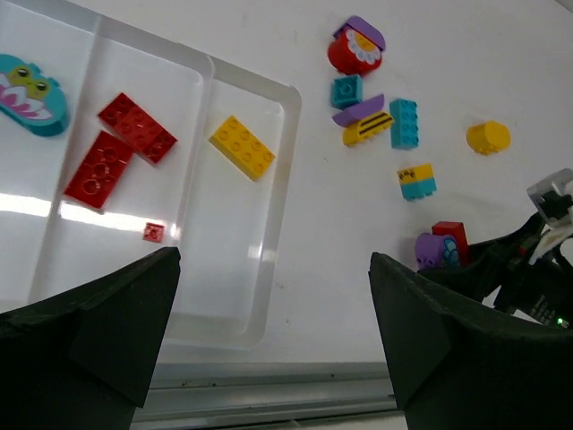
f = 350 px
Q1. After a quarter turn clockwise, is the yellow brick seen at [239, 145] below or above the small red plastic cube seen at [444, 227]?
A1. Above.

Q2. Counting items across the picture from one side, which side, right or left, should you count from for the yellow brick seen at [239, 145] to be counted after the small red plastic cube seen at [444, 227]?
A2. Right.

